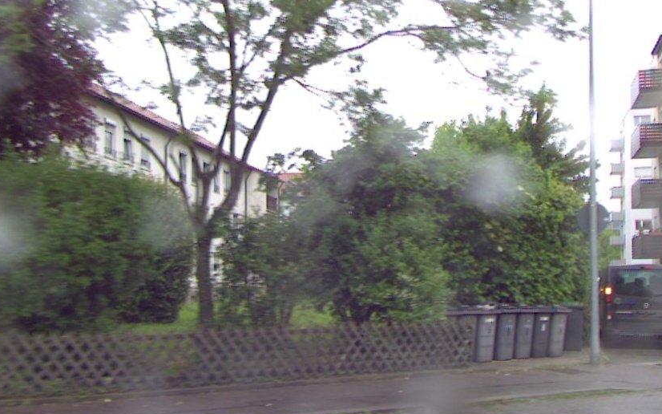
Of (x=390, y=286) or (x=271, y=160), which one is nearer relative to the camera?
(x=390, y=286)

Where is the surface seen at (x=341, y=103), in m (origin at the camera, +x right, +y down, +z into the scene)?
(0.15, -1.66, 13.40)

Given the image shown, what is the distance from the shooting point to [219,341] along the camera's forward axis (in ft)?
35.9

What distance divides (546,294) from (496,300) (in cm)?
300

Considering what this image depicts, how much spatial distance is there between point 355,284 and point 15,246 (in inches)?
221

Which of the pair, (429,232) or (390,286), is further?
(429,232)

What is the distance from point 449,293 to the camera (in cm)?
1521

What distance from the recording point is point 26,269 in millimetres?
9689

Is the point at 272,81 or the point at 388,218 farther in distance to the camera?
the point at 388,218

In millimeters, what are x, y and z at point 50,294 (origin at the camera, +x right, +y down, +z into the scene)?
(-3733, 1124, 10314)

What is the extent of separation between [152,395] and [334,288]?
380 centimetres

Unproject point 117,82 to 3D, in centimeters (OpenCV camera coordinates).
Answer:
(-296, -165, 1097)

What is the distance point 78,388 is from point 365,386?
383 cm

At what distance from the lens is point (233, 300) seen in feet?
42.4

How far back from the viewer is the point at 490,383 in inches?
437

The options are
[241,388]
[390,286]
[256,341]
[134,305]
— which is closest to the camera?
[241,388]

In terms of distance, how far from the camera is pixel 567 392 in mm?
10950

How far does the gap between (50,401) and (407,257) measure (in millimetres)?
6095

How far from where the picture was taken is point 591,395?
10.9m

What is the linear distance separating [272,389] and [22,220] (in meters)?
3.87

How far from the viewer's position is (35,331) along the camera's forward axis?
9716 mm

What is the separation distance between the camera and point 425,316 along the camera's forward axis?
13260 millimetres

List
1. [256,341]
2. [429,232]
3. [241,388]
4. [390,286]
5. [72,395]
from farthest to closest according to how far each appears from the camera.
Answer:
[429,232], [390,286], [256,341], [241,388], [72,395]
